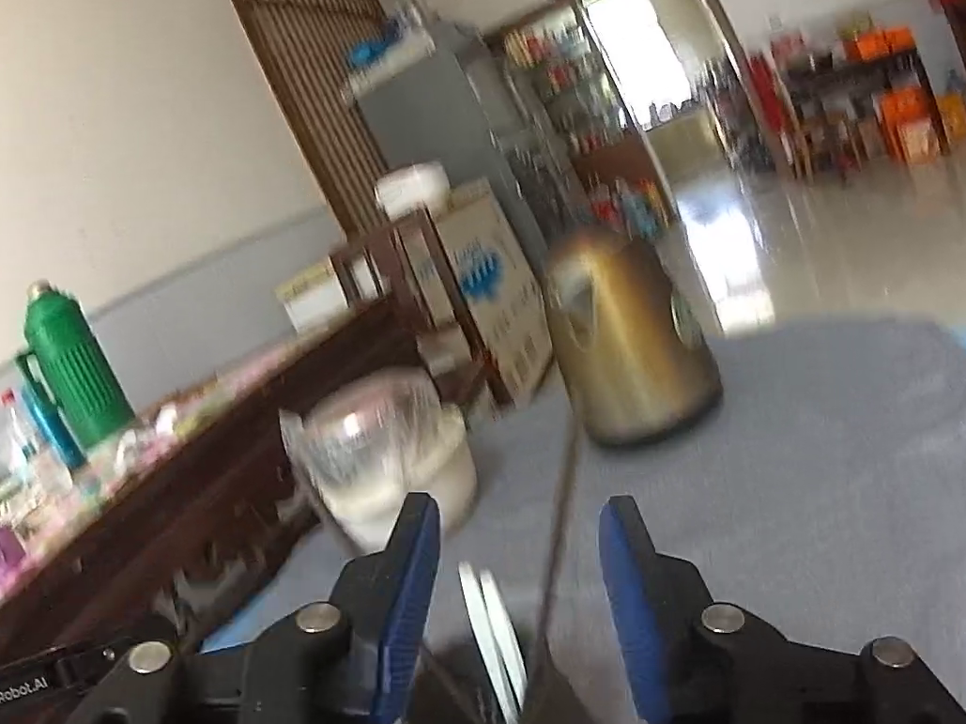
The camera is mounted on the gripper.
What's your best estimate of how long the brass-coloured electric kettle seen at (637,365) is? (Unit: cm) Return JSON. -> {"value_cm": 20.1}
Does the brass-coloured electric kettle seen at (637,365) measure wider than 30 centimetres across? Return JSON. -> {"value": false}
